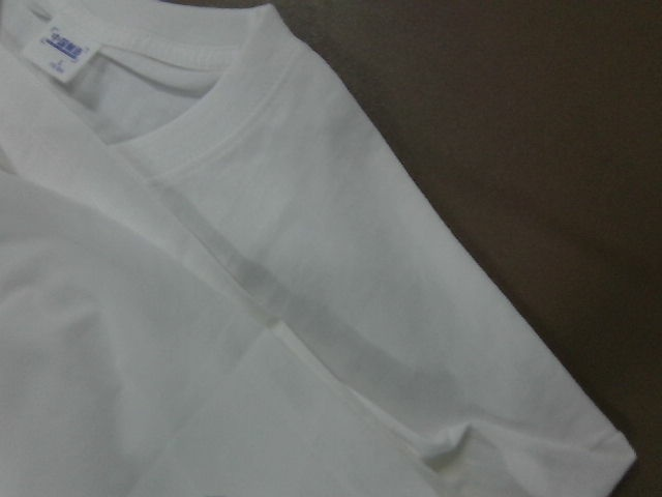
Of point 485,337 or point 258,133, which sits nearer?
point 485,337

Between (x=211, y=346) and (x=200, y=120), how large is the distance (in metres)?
0.095

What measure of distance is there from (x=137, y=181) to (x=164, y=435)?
108mm

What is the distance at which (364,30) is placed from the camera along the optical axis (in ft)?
0.625

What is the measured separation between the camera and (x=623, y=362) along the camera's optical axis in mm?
158

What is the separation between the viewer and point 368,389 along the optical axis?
176mm

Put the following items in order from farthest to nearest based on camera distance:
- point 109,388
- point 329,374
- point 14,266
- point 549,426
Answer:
1. point 14,266
2. point 109,388
3. point 329,374
4. point 549,426

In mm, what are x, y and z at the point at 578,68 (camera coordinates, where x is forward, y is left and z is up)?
(169, -87, 63)

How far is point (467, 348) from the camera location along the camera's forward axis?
16.8cm

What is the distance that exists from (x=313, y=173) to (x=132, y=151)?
0.276 ft

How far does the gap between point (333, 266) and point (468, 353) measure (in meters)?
0.058

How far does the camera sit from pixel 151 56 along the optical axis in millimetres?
206

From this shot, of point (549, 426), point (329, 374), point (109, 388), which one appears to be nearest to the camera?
point (549, 426)

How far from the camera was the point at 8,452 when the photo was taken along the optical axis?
0.699ft

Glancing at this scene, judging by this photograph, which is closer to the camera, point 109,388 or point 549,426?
point 549,426

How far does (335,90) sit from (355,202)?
46mm

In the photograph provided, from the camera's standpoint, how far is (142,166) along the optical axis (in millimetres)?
209

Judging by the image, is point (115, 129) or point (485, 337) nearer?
point (485, 337)

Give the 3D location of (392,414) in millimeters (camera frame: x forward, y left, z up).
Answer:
(173, -22, -61)

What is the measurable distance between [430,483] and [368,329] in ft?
0.187

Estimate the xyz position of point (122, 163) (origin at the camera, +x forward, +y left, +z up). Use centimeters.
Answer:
(21.1, 9.3, 3.7)

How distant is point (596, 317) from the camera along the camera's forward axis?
16.1 centimetres

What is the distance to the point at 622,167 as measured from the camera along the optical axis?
0.535 feet
